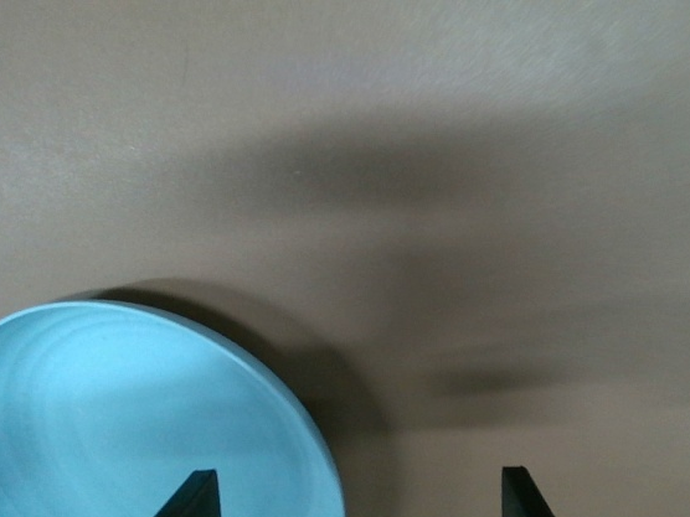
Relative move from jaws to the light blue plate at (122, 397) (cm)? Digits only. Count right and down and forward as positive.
[-12.3, -0.3, 7.3]
